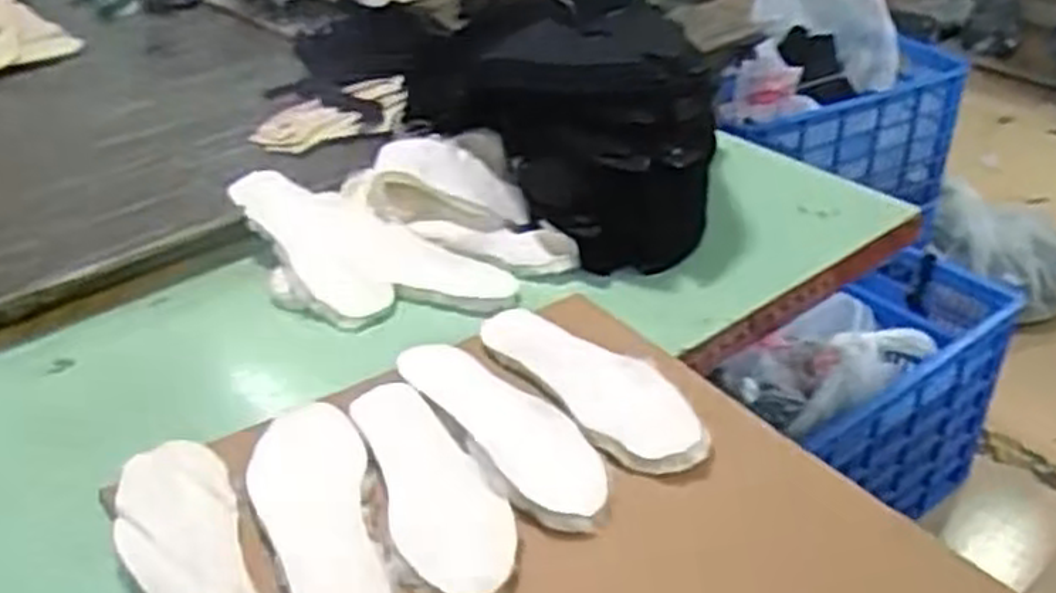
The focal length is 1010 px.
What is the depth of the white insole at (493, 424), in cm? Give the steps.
Edges: (428, 344), (594, 528)
Real size ≈ 21.8 cm
Apparent size = √((594 - 428)² + (528 - 344)²) = 248 px
Depth = focal length · real size / apparent size = 1010 · 21.8 / 248 = 88.8 cm
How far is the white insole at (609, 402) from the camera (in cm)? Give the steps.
Edges: (509, 309), (696, 467)
Real size ≈ 22.7 cm
Apparent size = √((696 - 509)² + (467 - 309)²) = 245 px
Depth = focal length · real size / apparent size = 1010 · 22.7 / 245 = 93.6 cm
